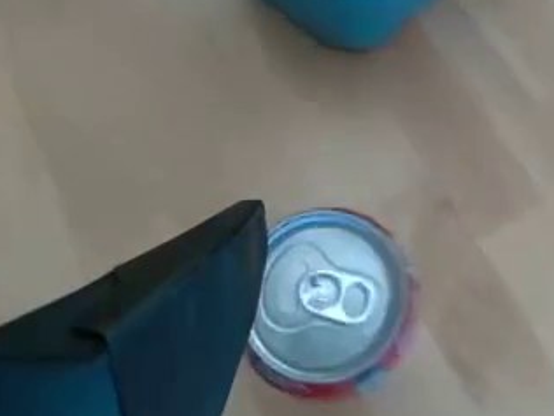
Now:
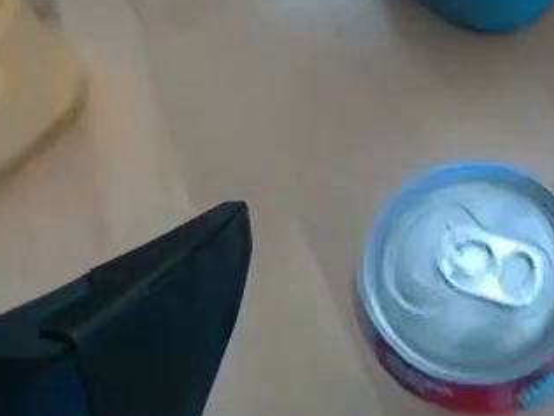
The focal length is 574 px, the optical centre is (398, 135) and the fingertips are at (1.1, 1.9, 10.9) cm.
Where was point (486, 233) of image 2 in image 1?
[333, 268]
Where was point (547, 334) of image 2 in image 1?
[376, 341]
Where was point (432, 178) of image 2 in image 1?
[295, 221]
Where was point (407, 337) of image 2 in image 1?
[274, 350]
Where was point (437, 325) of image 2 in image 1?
[296, 340]
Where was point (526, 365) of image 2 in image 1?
[362, 365]
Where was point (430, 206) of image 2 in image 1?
[292, 246]
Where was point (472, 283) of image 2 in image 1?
[323, 307]
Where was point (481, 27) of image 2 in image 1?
[339, 46]
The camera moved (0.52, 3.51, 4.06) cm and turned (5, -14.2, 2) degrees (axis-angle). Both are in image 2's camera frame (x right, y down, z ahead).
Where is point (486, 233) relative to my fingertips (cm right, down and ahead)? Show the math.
In image 1: (333, 268)
Lens distortion: small
Without the rotation = (333, 268) rotated by (-5, 14.2, -2) degrees = (482, 323)
Shift in y = 323 − 233 = 90 px
Pixels from centre = 323 − 135 = 188 px
Depth = (focal length × move down − pixels from centre × move ahead) ÷ shift = (574 × 3.51 − 188 × 4.06) ÷ 90 = (2014.74 − 763.28) ÷ 90 = 1251.46 ÷ 90 = 13.9 cm
Right of the camera = (x − centre x) × depth ÷ focal length = (486 − 398) × 13.9 ÷ 574 = 2.1 cm
Down from the camera = (y − centre y) × depth ÷ focal length = (233 − 135) × 13.9 ÷ 574 = 2.4 cm
From the fingertips = (right, down, depth) − fingertips = (2.1, 2.4, 13.9) − (1.1, 1.9, 10.9) = (1.0, 0.5, 3.0) cm
Between the fingers? no
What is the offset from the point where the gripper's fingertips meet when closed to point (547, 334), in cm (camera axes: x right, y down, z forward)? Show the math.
In image 1: (376, 341)
Lens distortion: small
Without the rotation = (376, 341) rotated by (-5, 14.2, -2) degrees = (531, 404)
Shift in y = 404 − 334 = 70 px
Pixels from centre = 404 − 135 = 269 px
Depth = (focal length × move down − pixels from centre × move ahead) ÷ shift = (574 × 3.51 − 269 × 4.06) ÷ 70 = (2014.74 − 1092.14) ÷ 70 = 922.6 ÷ 70 = 13.2 cm
Right of the camera = (x − centre x) × depth ÷ focal length = (547 − 398) × 13.2 ÷ 574 = 3.4 cm
Down from the camera = (y − centre y) × depth ÷ focal length = (334 − 135) × 13.2 ÷ 574 = 4.6 cm
From the fingertips = (right, down, depth) − fingertips = (3.4, 4.6, 13.2) − (1.1, 1.9, 10.9) = (2.3, 2.7, 2.3) cm
Between the fingers? no
